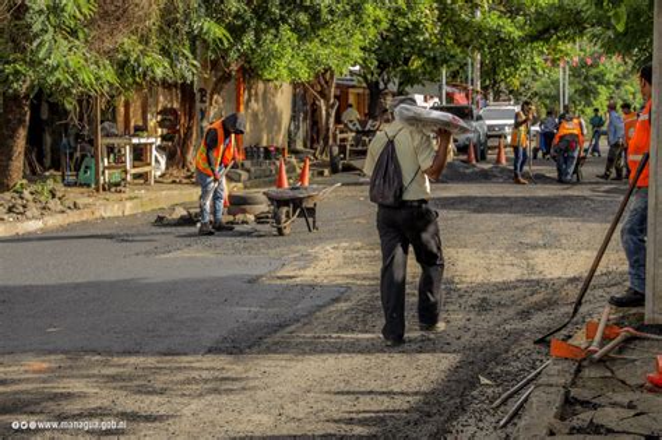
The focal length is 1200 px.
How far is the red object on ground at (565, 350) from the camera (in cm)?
728.5
